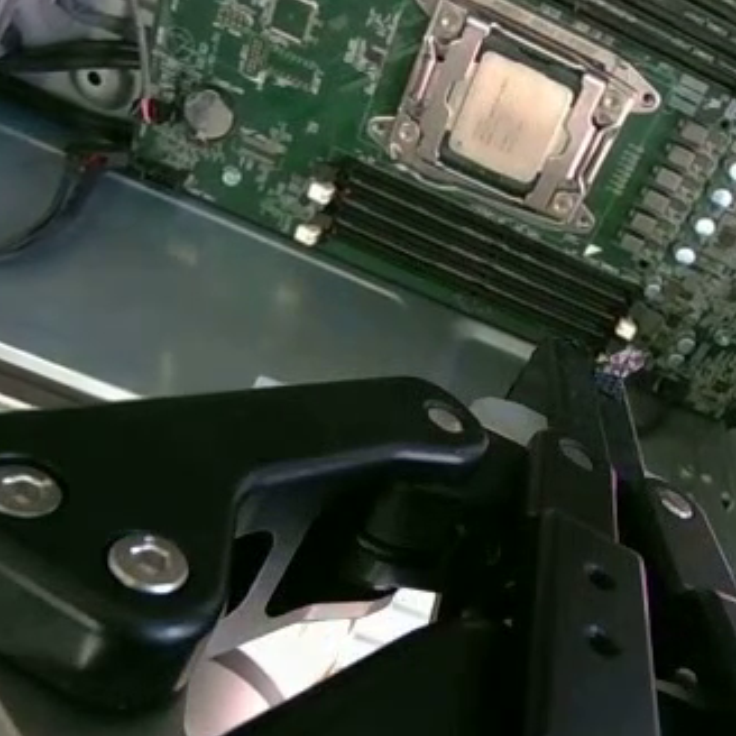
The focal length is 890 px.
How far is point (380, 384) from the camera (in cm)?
11.3
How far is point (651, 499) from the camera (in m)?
0.124
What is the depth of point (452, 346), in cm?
39.5
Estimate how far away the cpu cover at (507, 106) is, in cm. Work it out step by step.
Actual size ≈ 7.4 cm
Opposite edges: (468, 193), (548, 20)
Size in pixels = √((548 − 468)² + (193 − 20)²) = 191 px
Distance = focal length × actual size / size in pixels = 890 × 7.4 / 191 = 34.5 cm
